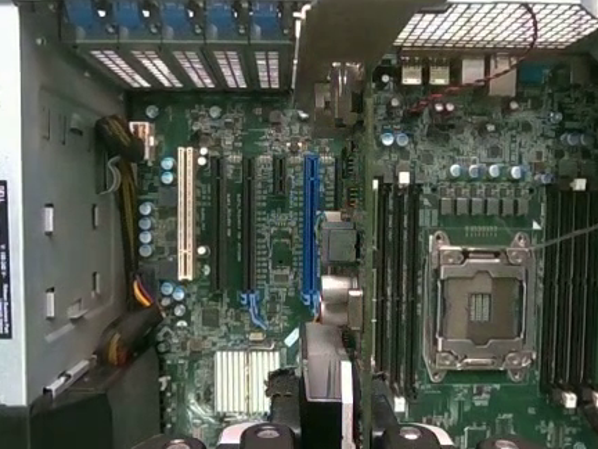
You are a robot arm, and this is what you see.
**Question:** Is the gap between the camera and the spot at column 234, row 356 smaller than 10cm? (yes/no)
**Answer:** No.

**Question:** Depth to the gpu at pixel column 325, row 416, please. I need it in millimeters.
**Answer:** Close to 119mm.

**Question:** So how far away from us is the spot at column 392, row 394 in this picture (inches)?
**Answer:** 14.4in or so.

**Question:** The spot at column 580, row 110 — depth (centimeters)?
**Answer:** About 36.9cm from the camera.

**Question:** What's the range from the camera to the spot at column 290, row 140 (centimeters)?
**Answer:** 36.4cm or so.

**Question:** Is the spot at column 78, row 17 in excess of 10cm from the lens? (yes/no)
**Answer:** Yes.

